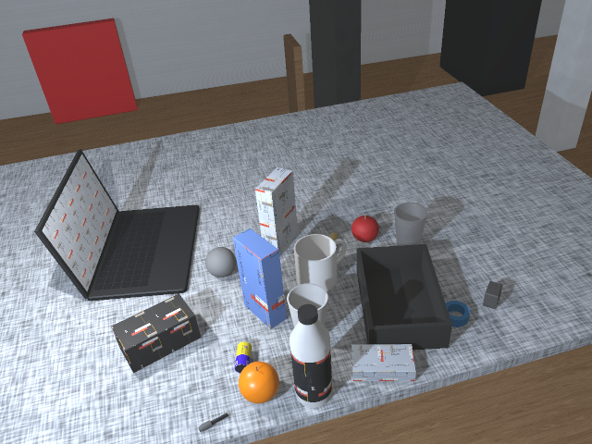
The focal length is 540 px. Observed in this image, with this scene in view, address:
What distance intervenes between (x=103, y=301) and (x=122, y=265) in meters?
0.096

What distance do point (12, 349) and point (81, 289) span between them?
0.163 meters

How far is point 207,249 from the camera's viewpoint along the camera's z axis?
124.2 cm

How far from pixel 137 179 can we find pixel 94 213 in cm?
27.7

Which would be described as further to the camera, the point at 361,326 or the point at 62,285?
the point at 62,285

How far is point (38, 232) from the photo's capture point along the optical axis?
1.018m

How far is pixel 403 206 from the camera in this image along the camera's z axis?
1.168 meters

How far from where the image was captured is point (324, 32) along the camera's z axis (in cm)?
236.7

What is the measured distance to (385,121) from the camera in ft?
5.498

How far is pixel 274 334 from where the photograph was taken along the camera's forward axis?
40.44 inches

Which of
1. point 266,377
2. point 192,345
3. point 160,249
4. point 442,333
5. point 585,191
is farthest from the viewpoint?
point 585,191

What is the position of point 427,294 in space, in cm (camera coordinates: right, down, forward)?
(26.2, 14.4, 107.8)

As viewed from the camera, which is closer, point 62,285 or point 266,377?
point 266,377

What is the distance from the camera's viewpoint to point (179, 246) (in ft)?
4.059

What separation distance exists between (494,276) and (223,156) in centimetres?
82.5

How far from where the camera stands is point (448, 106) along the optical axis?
172.7 cm

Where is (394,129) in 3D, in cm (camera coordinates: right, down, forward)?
(29.6, -27.6, 163.0)
